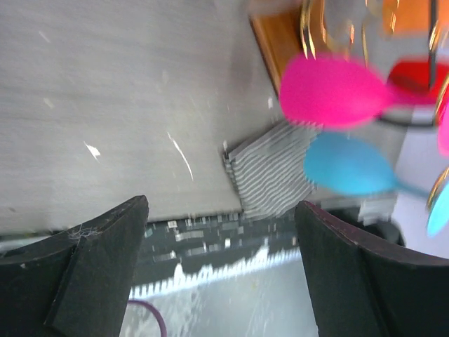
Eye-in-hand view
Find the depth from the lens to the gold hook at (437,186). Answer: 269 mm
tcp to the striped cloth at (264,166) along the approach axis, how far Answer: 234 mm
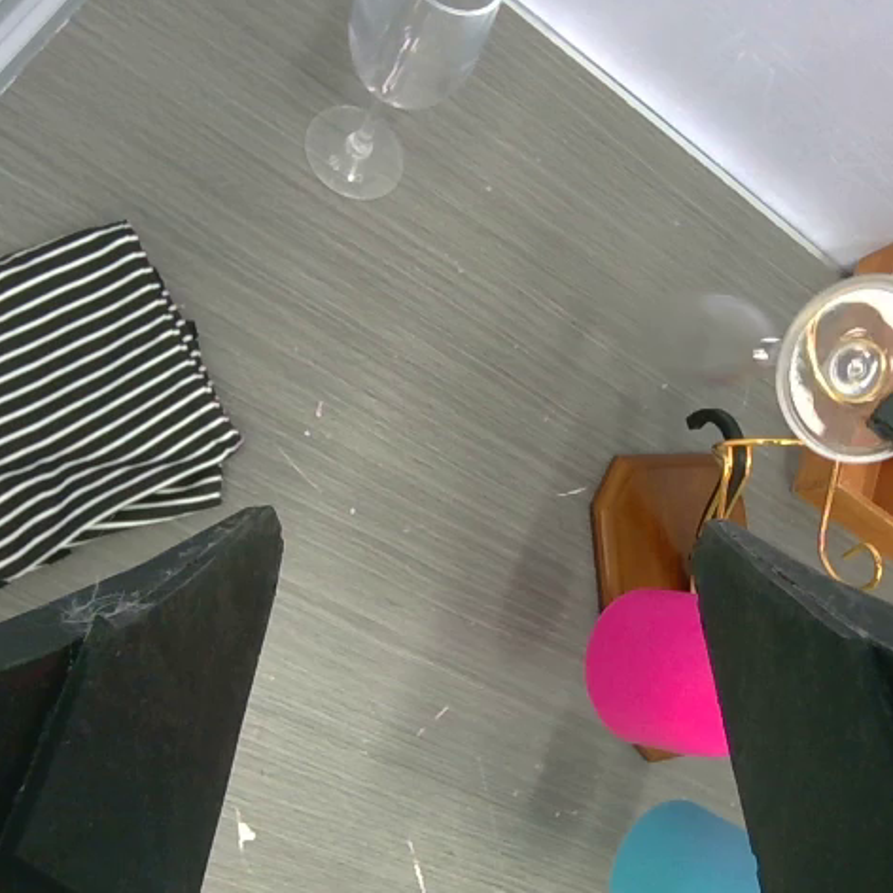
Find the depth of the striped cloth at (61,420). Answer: 391 mm
